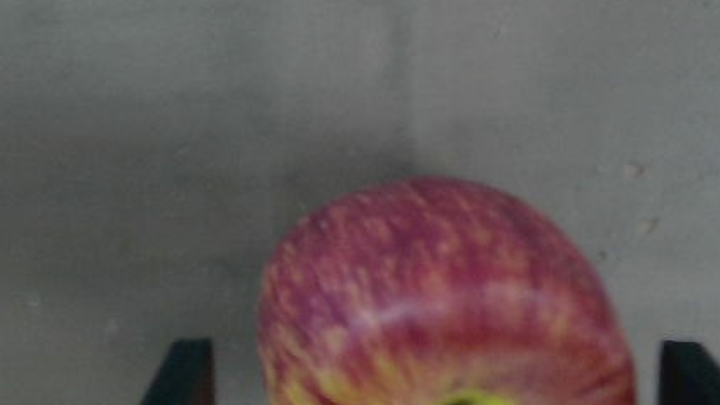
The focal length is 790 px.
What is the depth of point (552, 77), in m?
0.177
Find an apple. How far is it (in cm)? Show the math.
Position in the image: (446, 359)
Endpoints: (261, 348), (628, 348)
Span in the image = 628 − 261 = 367 px
Real span ≈ 6.3 cm
Distance from the camera = focal length × real span / span in the image = 790 × 6.3 / 367 = 13.6 cm
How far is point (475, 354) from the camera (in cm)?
12.3
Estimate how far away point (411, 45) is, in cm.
17.4
